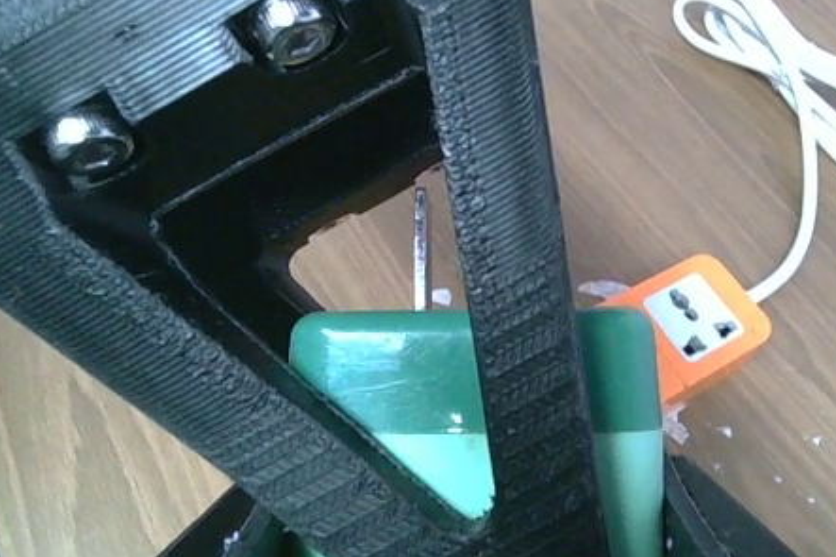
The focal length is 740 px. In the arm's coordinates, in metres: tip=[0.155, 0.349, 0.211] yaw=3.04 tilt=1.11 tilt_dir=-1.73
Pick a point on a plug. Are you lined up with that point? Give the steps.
Plug: pixel (710, 325)
Where the gripper would land if lowered vertically: (476, 498)
Error right in the picture ≈ 0.121 m
Error up in the picture ≈ 0.132 m
Picture right, in the arm's axes = (cos(yaw), sin(yaw)) = (cos(3.04), sin(3.04)) = (-0.995, 0.101)
Picture up, in the arm's axes = (-sin(yaw), cos(yaw)) = (-0.101, -0.995)
Move = error right × picture right + error up × picture up = 0.121 × (-0.995, 0.101) + 0.132 × (-0.101, -0.995) = (-0.134, -0.119) m
Goal = tip + move = (0.155, 0.349) + (-0.134, -0.119) = (0.021, 0.230) m
Length of the move = √((-0.134)² + (-0.119)²) = 0.179 m
Lined up (within 0.02 m)? 0.179 ≥ 0.02, so no
